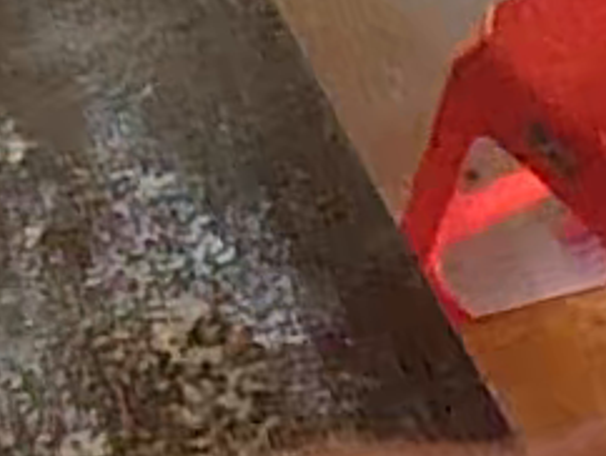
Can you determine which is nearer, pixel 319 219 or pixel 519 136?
pixel 319 219

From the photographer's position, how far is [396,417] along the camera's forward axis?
650mm

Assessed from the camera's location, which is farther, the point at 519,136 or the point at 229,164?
the point at 519,136

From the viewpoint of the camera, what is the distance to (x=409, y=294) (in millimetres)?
714

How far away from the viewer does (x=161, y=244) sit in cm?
71.5

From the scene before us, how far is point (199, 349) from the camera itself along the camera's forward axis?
2.193ft

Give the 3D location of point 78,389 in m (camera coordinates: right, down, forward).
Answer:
(-0.105, 0.075, 0.649)

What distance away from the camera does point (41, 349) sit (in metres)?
0.663

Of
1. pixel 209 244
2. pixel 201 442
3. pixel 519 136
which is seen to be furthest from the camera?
pixel 519 136

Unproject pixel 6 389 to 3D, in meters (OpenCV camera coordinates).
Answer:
(-0.139, 0.075, 0.647)

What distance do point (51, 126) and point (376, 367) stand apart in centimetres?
23.4

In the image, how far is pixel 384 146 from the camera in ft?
7.132

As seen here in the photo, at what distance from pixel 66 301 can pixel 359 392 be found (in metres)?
0.151

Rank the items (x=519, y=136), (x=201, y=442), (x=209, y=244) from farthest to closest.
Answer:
(x=519, y=136) → (x=209, y=244) → (x=201, y=442)

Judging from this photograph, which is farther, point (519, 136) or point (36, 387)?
point (519, 136)

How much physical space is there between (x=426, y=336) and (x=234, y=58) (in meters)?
0.220

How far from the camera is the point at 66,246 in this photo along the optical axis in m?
0.711

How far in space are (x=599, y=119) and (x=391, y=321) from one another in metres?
0.499

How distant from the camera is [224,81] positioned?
0.802 metres

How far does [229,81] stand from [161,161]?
7.8 cm

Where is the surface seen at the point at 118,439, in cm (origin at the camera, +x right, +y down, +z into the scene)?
(-8.3, 9.6, 63.1)

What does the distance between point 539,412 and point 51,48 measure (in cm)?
36.7

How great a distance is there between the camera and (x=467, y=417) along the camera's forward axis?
25.71 inches
